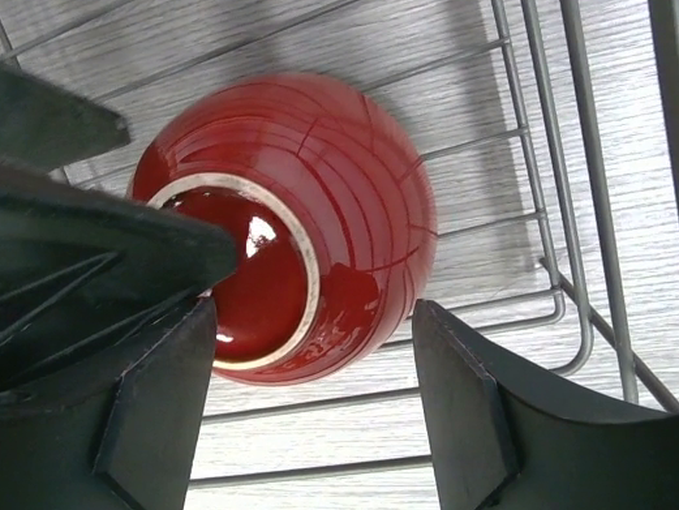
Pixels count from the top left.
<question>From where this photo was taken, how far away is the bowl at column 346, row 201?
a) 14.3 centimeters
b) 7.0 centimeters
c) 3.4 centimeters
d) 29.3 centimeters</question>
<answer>a)</answer>
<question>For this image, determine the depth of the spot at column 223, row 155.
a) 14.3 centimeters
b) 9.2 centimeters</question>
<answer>a)</answer>
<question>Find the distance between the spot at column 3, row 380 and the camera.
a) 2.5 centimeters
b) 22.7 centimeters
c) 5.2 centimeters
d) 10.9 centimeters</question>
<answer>d)</answer>
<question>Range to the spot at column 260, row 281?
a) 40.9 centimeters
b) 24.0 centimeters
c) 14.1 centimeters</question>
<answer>c)</answer>
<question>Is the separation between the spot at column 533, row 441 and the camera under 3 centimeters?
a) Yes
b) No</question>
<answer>b)</answer>
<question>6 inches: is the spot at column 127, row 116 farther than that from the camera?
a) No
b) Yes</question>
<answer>b)</answer>
